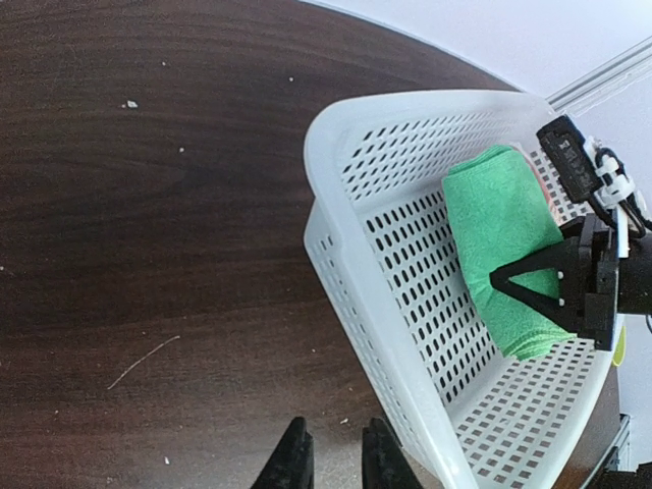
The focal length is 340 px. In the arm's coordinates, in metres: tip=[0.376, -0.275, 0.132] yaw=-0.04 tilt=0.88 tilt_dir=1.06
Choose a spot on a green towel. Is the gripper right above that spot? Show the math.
Green towel: at (501, 221)
Spot straight below the gripper: (243, 397)
Error right in the image ≈ 0.155 m
Error up in the image ≈ 0.119 m
Image right, in the arm's axes = (cos(yaw), sin(yaw)) = (cos(-0.04), sin(-0.04)) = (0.999, -0.040)
Image up, in the arm's axes = (-sin(yaw), cos(yaw)) = (0.040, 0.999)
Move = error right * image right + error up * image up = 0.155 * (0.999, -0.040) + 0.119 * (0.040, 0.999) = (0.160, 0.113) m
New position = tip + move = (0.376, -0.275) + (0.160, 0.113) = (0.536, -0.162) m
Length of the move = sqrt(0.160^2 + 0.113^2) = 0.196 m
Lined up (within 0.02 m)? 0.196 >= 0.02, so no
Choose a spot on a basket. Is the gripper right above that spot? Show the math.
Basket: at (487, 420)
Spot straight below the gripper: (243, 397)
Error right in the image ≈ 0.182 m
Error up in the image ≈ -0.028 m
Image right, in the arm's axes = (cos(yaw), sin(yaw)) = (cos(-0.04), sin(-0.04)) = (0.999, -0.040)
Image up, in the arm's axes = (-sin(yaw), cos(yaw)) = (0.040, 0.999)
Move = error right * image right + error up * image up = 0.182 * (0.999, -0.040) + (-0.028) * (0.040, 0.999) = (0.181, -0.035) m
New position = tip + move = (0.376, -0.275) + (0.181, -0.035) = (0.557, -0.310) m
Length of the move = sqrt(0.181^2 + (-0.035)^2) = 0.184 m
Lined up (within 0.02 m)? 0.184 >= 0.02, so no
